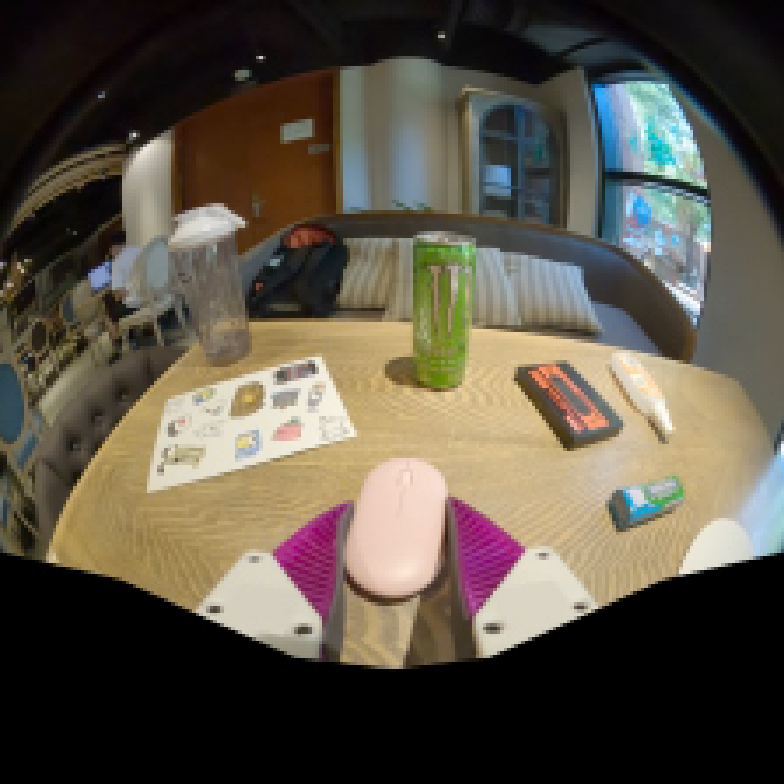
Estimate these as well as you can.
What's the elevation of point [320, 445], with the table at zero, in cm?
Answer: roughly 0.0 cm
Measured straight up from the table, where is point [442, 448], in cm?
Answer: roughly 0.0 cm
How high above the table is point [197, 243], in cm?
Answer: roughly 17.1 cm
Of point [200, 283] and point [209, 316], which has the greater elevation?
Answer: point [200, 283]
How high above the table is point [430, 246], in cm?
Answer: roughly 14.4 cm
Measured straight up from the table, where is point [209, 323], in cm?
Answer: roughly 6.7 cm
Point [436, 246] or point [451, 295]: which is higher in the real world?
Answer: point [436, 246]
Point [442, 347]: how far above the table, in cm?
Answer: roughly 5.0 cm
